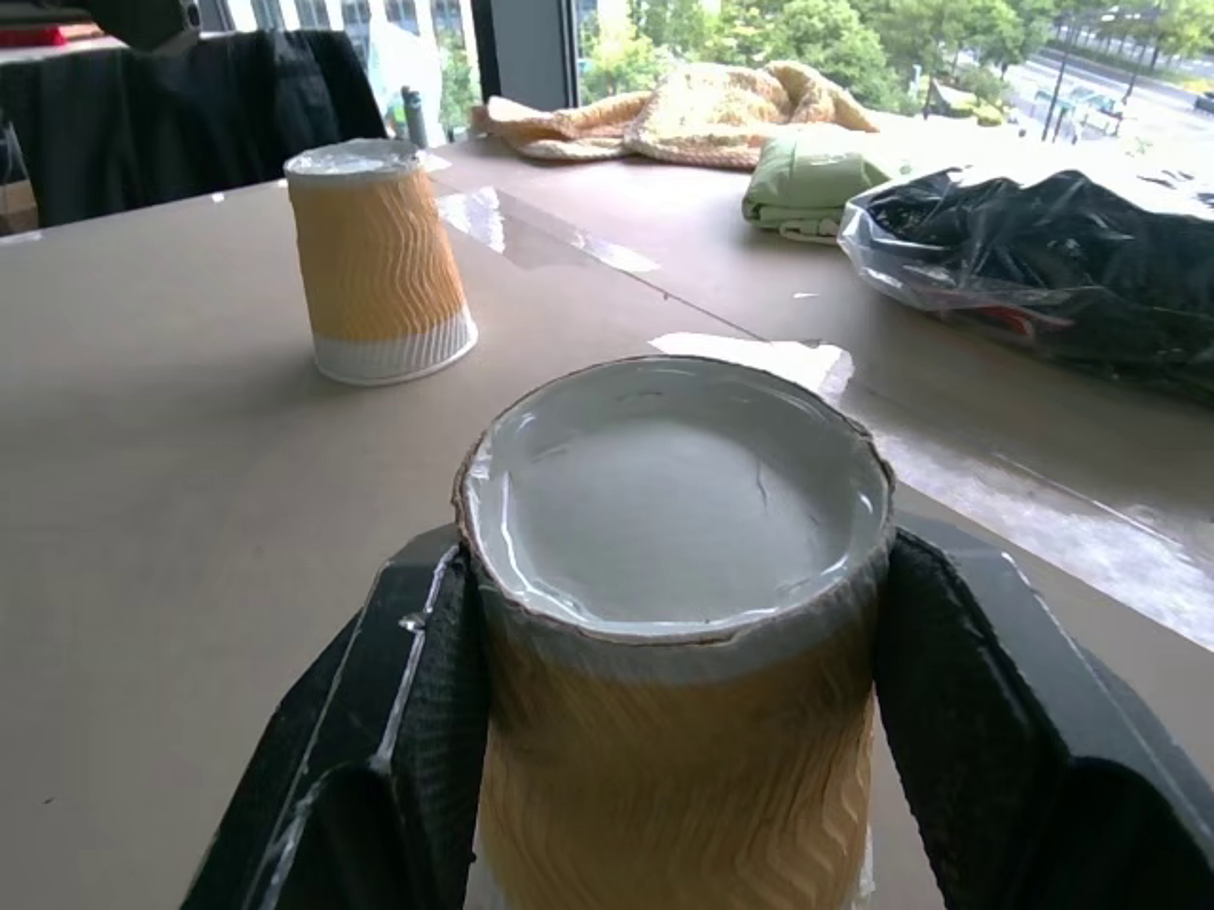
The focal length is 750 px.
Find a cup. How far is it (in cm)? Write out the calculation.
Pixel: (389, 317)
Opposite edges: (302, 275), (449, 246)
Size in pixels = √((449 - 302)² + (275 - 246)²) = 150 px
Actual size ≈ 6.0 cm
Distance from the camera = focal length × actual size / size in pixels = 750 × 6.0 / 150 = 30.0 cm
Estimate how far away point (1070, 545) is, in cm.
22.1
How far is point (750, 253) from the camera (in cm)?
42.8
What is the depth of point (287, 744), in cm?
6.2
